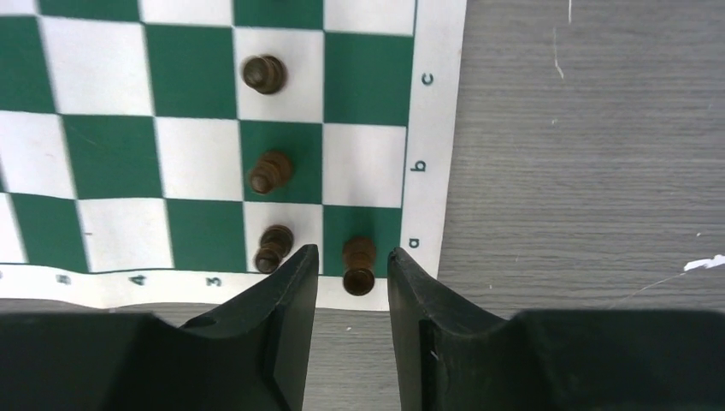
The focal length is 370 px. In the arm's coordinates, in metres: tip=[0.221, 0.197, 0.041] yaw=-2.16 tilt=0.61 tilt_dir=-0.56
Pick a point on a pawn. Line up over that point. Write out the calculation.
Pawn: pixel (358, 250)
Going straight down, the gripper lands at: (352, 232)
Error right in the picture ≈ 0.003 m
Error up in the picture ≈ -0.005 m
Picture right, in the arm's axes = (cos(yaw), sin(yaw)) = (cos(-2.16), sin(-2.16)) = (-0.556, -0.831)
Picture up, in the arm's axes = (-sin(yaw), cos(yaw)) = (0.831, -0.556)
Move = error right · picture right + error up · picture up = 0.003 · (-0.556, -0.831) + (-0.005) · (0.831, -0.556) = (-0.006, 0.000) m
Goal = tip + move = (0.221, 0.197) + (-0.006, 0.000) = (0.215, 0.197) m
Length of the move = √((-0.006)² + 0.000²) = 0.006 m
Lined up before the move (within 0.02 m)? 0.006 < 0.02, so yes
